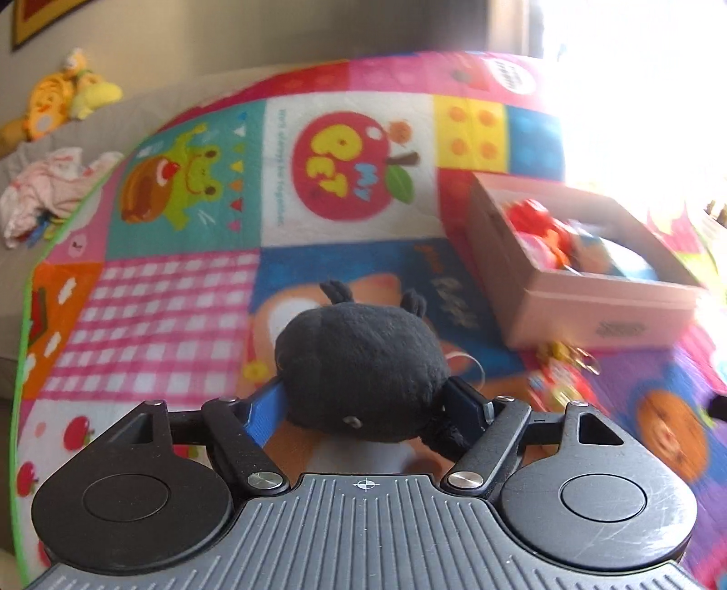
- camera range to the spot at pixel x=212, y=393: 20.0 cm
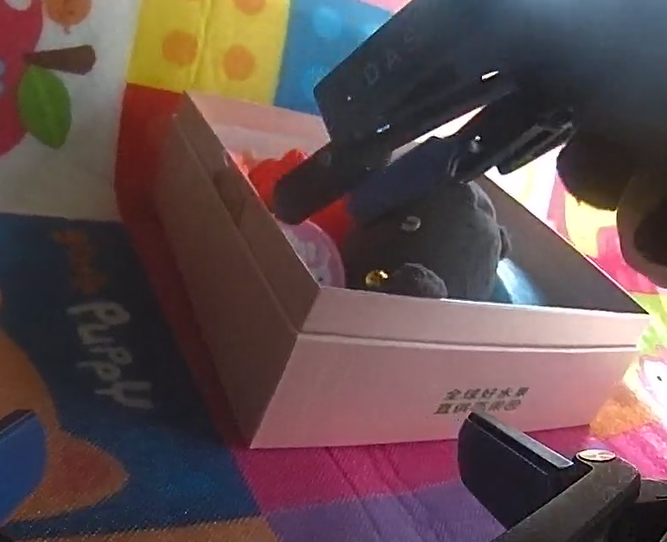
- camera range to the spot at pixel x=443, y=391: 24.4 cm
